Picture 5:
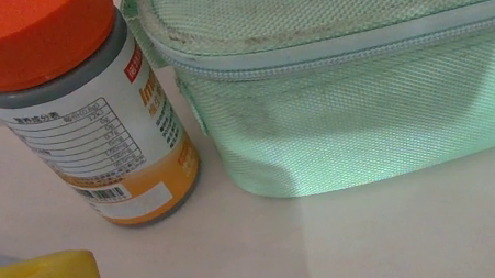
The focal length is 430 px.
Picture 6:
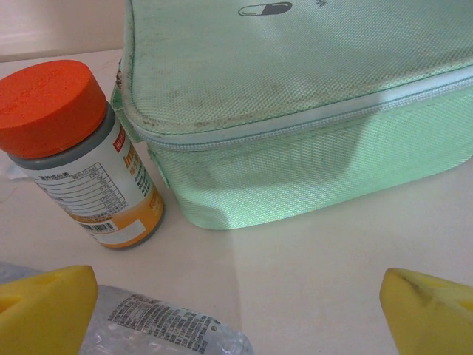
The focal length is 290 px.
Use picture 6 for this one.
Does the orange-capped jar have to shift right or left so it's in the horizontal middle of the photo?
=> Right
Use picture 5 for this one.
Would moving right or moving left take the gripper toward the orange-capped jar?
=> Left
